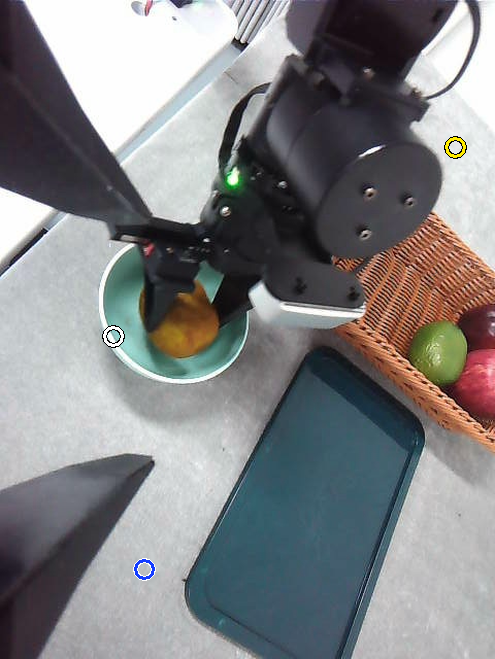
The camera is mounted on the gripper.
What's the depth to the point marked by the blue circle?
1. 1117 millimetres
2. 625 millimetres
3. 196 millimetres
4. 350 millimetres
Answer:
4
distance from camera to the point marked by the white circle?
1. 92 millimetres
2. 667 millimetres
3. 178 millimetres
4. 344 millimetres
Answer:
4
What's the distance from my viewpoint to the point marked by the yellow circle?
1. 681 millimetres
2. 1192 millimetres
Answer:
1
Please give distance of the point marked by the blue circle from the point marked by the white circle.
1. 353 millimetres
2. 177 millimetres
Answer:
2
